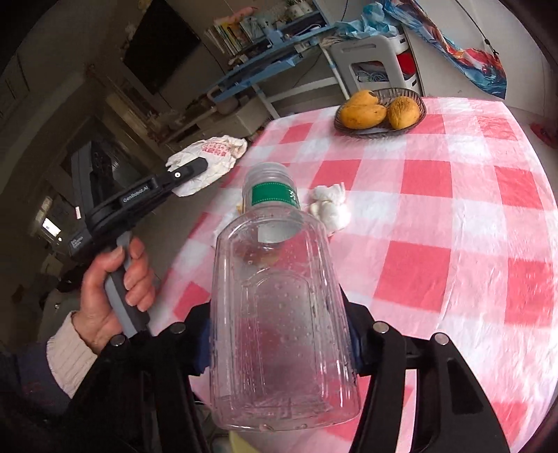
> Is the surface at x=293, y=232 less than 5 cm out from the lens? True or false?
False
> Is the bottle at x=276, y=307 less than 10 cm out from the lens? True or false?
True
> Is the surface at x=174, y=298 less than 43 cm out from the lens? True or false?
True
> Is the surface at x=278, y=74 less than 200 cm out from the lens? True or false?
True
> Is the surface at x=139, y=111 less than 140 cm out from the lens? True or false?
False
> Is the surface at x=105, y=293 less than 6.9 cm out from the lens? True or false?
False
